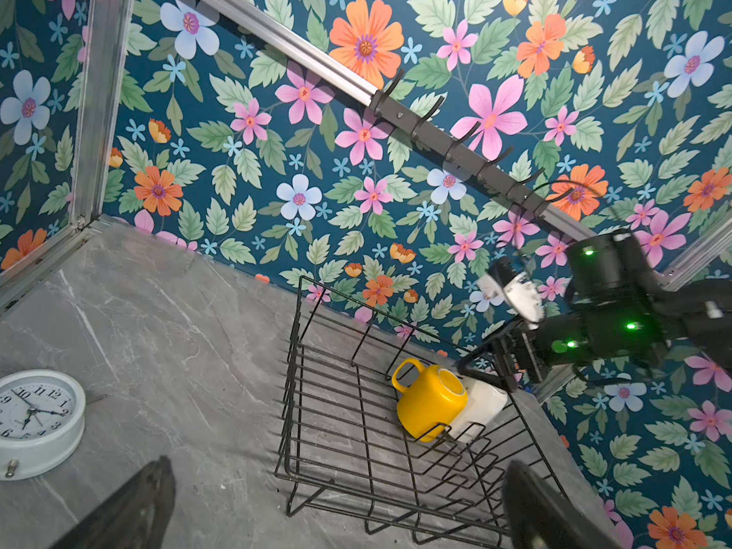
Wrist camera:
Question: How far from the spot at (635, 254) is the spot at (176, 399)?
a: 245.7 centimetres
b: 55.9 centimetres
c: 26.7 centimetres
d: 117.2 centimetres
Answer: b

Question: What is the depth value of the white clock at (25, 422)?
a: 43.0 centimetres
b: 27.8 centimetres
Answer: b

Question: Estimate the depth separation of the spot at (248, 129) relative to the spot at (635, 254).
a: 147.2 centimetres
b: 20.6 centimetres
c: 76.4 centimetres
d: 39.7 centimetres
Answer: b

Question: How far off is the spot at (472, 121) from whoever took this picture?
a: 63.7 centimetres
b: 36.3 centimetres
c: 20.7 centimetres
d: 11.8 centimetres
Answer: a

